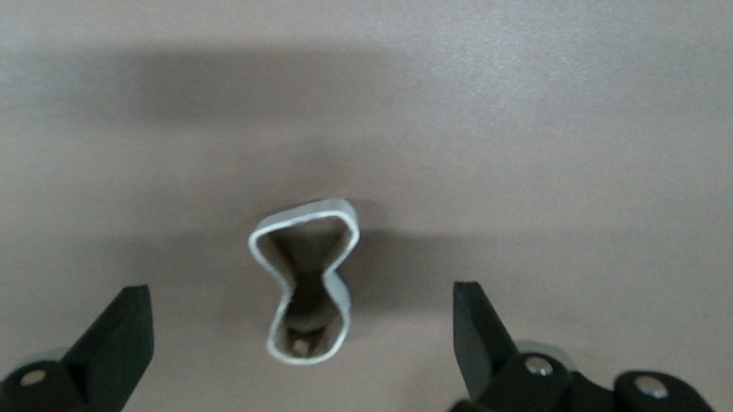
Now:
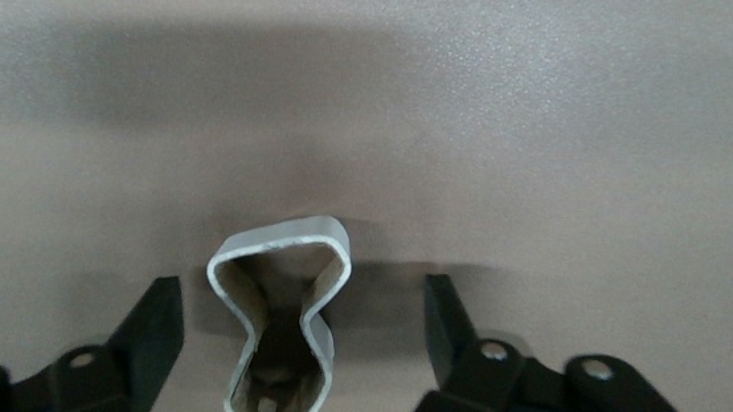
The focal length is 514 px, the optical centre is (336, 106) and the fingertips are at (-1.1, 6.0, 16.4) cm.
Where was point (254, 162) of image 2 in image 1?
[277, 158]
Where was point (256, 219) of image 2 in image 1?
[279, 202]
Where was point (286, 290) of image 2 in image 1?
[310, 252]
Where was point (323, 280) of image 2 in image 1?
[338, 244]
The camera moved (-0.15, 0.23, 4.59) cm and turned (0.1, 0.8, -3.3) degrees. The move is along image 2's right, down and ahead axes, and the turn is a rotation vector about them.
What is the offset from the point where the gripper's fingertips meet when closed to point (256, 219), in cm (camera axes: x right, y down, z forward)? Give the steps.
Same point in image 1: (279, 202)
Lens distortion: small
With the camera's turn undone = (279, 202) rotated by (-0.1, -0.8, 3.3) degrees = (266, 199)
Disparity in y = 199 − 219 = -20 px
Pixels from centre = 199 − 106 = 93 px
Depth = (focal length × move down − pixels from centre × move ahead) / disparity = (514 × 0.23 − 93 × 4.59) / (-20) = (118.22 − 426.87) / (-20) = -308.65 / (-20) = 15.4 cm
Right of the camera = (x − centre x) × depth / focal length = (256 − 336) × 15.4 / 514 = -2.4 cm
Down from the camera = (y − centre y) × depth / focal length = (219 − 106) × 15.4 / 514 = 3.4 cm
Offset = (right, down, depth) − fingertips = (-2.4, 3.4, 15.4) − (-1.1, 6.0, 16.4) = (-1.3, -2.6, -1.0) cm
Would closing now pinch that exact spot? no
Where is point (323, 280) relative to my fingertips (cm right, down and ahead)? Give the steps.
Same point in image 1: (338, 244)
Lens distortion: small
With the camera's turn undone = (338, 244) rotated by (-0.1, -0.8, 3.3) degrees = (323, 245)
Disparity in y = 245 − 280 = -35 px
Pixels from centre = 245 − 106 = 139 px
Depth = (focal length × move down − pixels from centre × move ahead) / disparity = (514 × 0.23 − 139 × 4.59) / (-35) = (118.22 − 638.01) / (-35) = -519.79 / (-35) = 14.9 cm
Right of the camera = (x − centre x) × depth / focal length = (323 − 336) × 14.9 / 514 = -0.4 cm
Down from the camera = (y − centre y) × depth / focal length = (280 − 106) × 14.9 / 514 = 5.0 cm
Offset = (right, down, depth) − fingertips = (-0.4, 5.0, 14.9) − (-1.1, 6.0, 16.4) = (0.7, -1.0, -1.5) cm
Would closing now pinch that exact spot? maybe
